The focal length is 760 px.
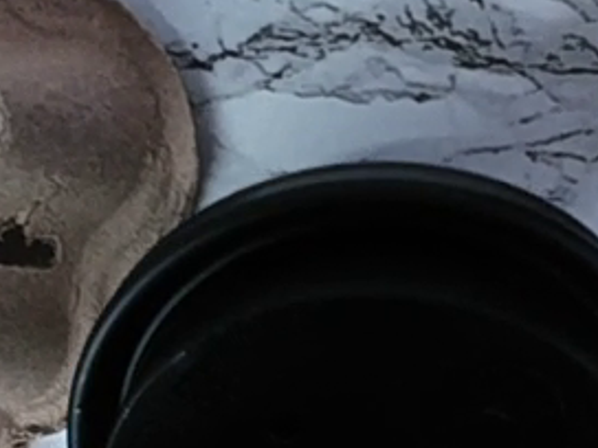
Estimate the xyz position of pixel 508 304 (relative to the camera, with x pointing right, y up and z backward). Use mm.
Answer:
(23, -9, -80)

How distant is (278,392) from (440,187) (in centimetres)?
3.0

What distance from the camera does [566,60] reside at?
14.4cm

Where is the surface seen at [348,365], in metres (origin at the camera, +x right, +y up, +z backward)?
(0.005, -0.015, -0.082)

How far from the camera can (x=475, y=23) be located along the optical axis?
14.8 cm

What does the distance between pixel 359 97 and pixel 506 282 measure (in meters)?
0.079

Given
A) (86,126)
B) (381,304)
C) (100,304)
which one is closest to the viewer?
(381,304)

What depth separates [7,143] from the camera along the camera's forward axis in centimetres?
12.0

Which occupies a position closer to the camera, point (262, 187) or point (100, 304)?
point (262, 187)

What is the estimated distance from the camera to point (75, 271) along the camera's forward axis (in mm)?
157

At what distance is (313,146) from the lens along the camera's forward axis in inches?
6.18

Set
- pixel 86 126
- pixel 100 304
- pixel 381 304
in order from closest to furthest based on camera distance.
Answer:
pixel 381 304 → pixel 86 126 → pixel 100 304

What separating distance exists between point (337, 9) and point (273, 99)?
2.3 cm

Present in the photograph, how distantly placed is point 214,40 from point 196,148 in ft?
0.078

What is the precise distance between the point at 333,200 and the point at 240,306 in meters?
0.016

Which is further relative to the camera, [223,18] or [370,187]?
[223,18]

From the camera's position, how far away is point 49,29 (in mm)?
158

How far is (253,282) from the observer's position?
0.087m

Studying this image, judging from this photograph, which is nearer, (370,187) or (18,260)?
(370,187)

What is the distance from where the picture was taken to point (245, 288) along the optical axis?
0.284ft

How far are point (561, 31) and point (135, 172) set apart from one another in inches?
3.61

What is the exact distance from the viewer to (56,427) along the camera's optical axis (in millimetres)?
164

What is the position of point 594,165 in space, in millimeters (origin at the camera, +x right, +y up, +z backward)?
(59, 11, -144)
